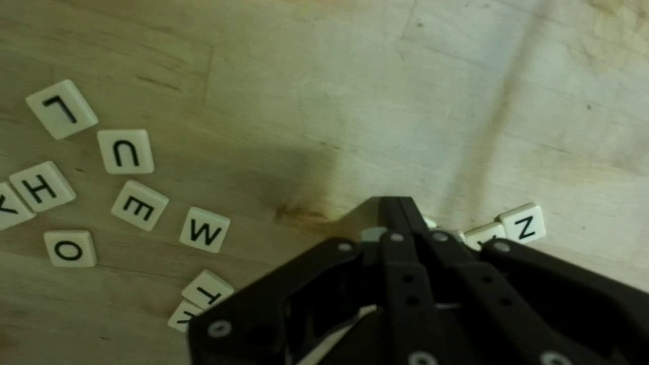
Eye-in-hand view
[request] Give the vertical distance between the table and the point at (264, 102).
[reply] It's 0.0 cm up.
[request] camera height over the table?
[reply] It's 15.3 cm up.
